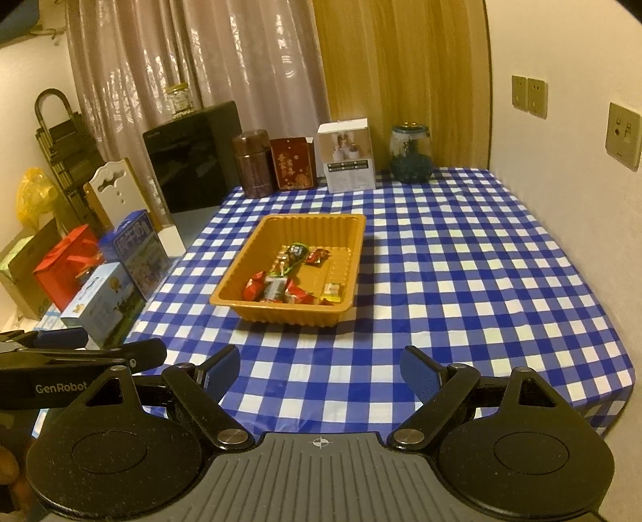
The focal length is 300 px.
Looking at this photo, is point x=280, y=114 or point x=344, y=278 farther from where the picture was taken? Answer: Point x=280, y=114.
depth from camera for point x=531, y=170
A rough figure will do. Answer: 23 inches.
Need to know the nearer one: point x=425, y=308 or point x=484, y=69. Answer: Point x=425, y=308.
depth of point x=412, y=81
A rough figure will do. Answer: 28 inches.
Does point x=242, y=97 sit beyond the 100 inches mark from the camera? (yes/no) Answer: No.
